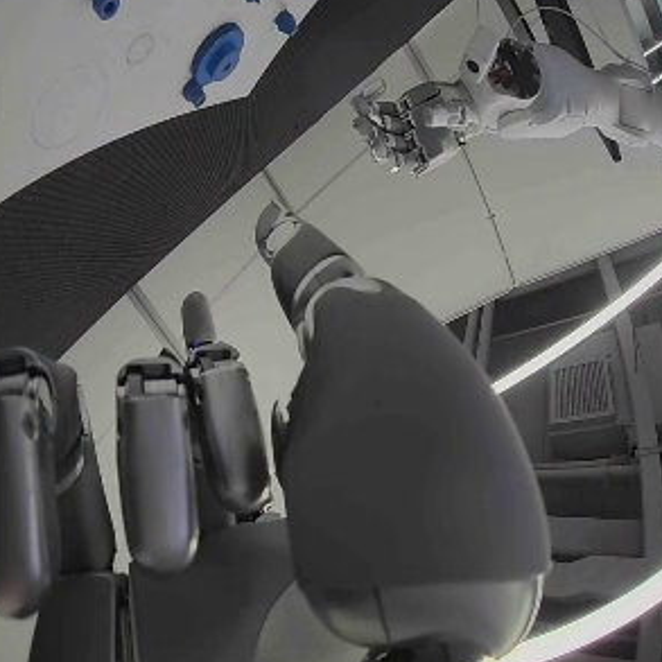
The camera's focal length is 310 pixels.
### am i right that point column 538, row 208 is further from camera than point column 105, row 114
Yes.

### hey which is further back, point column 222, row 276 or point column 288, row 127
Point column 222, row 276.

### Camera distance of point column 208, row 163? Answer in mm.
Approximately 543 mm.

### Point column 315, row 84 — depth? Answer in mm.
Approximately 684 mm.

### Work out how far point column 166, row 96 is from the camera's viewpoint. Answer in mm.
Approximately 240 mm.

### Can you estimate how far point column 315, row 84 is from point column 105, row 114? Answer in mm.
Approximately 632 mm.

